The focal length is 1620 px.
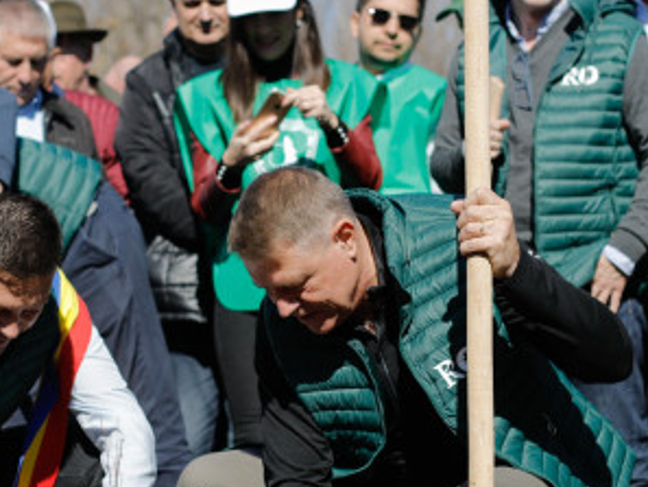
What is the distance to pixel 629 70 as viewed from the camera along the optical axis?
16.1 feet

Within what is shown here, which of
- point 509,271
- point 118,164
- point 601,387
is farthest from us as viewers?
point 118,164

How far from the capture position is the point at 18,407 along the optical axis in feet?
14.2

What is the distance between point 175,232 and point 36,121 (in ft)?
2.85

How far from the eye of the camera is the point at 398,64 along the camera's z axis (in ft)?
19.8

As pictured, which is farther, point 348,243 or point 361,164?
point 361,164

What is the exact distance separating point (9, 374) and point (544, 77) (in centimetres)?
191

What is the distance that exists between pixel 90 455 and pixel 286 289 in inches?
36.5

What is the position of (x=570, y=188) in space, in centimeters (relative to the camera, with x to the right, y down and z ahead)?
(73, -16, 488)

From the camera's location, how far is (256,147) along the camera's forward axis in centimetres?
490

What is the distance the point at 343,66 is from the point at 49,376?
1603mm

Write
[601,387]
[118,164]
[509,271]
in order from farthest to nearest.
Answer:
[118,164] → [601,387] → [509,271]

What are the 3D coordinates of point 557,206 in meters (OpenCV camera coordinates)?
(0.69, -0.11, 4.87)

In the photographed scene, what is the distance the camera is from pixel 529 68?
5.02 metres

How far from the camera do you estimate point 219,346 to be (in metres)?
5.11

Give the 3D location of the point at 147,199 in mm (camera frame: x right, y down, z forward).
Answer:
(-586, -145, 5353)

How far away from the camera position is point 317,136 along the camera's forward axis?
200 inches

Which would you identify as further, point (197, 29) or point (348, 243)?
point (197, 29)

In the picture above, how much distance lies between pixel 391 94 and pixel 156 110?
0.80 m

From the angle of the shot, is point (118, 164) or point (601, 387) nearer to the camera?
point (601, 387)

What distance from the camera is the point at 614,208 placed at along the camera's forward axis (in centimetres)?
493

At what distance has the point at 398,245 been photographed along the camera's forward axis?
152 inches

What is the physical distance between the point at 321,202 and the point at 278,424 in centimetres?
65
